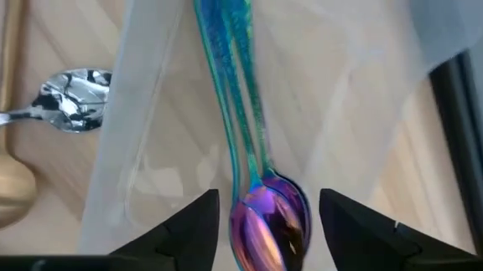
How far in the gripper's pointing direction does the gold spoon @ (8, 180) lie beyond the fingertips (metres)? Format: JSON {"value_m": 0.035}
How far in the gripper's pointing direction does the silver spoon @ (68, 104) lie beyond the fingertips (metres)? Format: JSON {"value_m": 0.048}
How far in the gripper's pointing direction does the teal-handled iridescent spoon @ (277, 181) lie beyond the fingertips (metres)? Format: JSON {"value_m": 0.070}
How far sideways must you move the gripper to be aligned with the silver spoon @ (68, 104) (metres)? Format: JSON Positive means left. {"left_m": 0.107}
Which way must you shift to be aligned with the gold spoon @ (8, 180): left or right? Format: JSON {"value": "left"}
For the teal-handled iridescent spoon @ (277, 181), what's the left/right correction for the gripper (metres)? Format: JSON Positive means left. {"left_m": -0.009}
